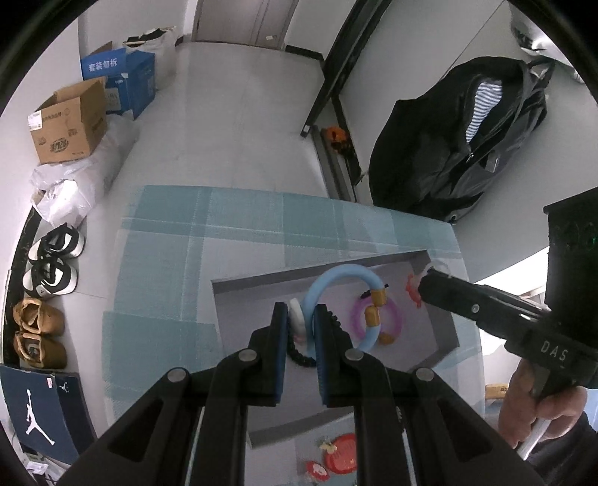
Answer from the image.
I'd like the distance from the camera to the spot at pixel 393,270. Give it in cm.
About 20.3 cm
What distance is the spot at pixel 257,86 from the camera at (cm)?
About 105.3 cm
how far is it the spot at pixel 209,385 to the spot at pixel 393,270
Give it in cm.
About 18.5 cm
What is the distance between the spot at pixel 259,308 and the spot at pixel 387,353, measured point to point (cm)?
About 12.7 cm
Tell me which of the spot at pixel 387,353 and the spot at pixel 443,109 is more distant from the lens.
The spot at pixel 443,109
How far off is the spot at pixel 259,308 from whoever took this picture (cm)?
About 17.6 cm
